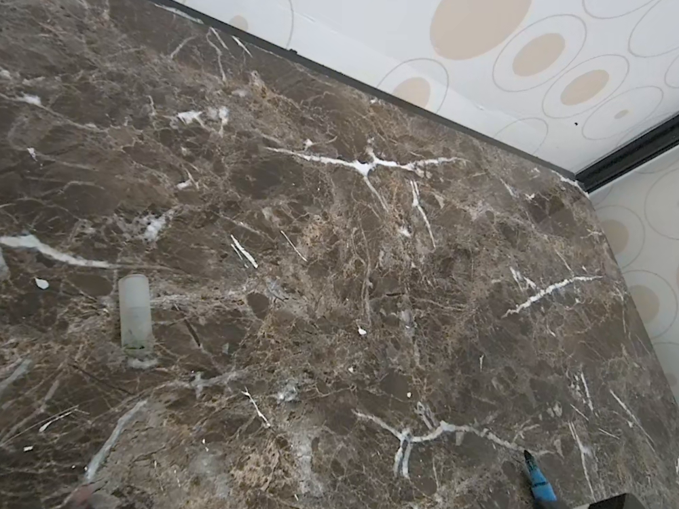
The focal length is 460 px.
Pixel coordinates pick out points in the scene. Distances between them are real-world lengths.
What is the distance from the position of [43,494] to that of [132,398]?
5.2 centimetres

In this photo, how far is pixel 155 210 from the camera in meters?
0.275

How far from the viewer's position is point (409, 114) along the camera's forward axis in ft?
1.687

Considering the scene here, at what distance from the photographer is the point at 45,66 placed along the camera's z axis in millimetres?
267

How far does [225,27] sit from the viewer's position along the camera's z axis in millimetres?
390

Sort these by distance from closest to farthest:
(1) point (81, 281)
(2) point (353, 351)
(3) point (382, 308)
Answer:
1. (1) point (81, 281)
2. (2) point (353, 351)
3. (3) point (382, 308)

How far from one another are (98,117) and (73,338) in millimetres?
133

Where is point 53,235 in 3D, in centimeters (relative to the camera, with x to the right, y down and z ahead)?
(-15.0, -0.9, 23.2)

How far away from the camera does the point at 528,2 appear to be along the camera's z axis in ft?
1.594

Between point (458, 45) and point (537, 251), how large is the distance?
0.794 ft

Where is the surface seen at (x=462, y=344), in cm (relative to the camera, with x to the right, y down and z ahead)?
(10.6, 7.5, 40.6)

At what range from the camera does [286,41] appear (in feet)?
1.480

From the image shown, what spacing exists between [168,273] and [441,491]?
235mm

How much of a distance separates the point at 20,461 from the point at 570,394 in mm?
480

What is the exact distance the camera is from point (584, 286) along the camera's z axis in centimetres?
60.7

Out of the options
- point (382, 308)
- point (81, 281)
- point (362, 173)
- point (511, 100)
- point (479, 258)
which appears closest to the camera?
point (81, 281)

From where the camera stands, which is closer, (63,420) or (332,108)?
(63,420)

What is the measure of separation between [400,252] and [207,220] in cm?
17.8

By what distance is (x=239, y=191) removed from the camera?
0.321 metres

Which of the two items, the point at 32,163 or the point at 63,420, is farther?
the point at 32,163

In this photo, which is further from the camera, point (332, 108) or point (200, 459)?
point (332, 108)

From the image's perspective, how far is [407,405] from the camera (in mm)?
337

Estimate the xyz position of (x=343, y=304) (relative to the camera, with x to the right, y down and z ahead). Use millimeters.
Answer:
(2, 35, 338)
